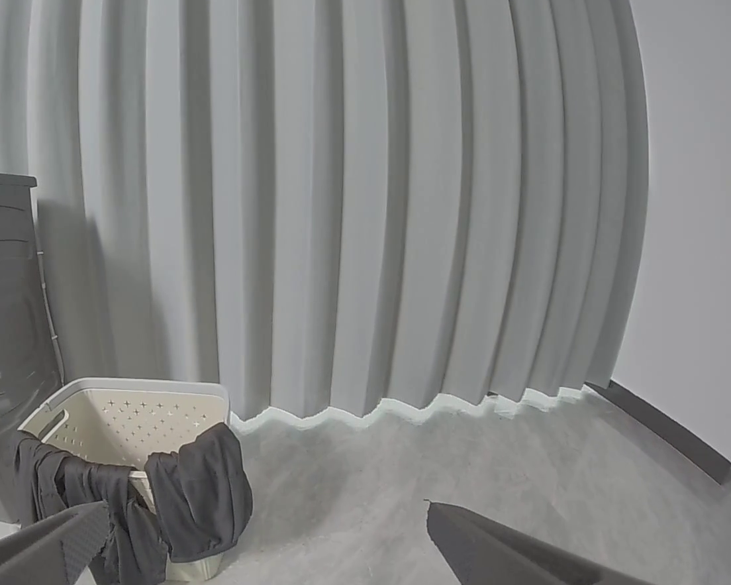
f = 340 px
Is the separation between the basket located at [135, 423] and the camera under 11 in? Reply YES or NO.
NO
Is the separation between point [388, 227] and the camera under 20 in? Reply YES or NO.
NO
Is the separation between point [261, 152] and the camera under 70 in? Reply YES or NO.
YES
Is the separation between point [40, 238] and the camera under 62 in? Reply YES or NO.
YES
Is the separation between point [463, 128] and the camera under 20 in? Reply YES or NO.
NO
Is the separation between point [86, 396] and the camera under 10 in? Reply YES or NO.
NO
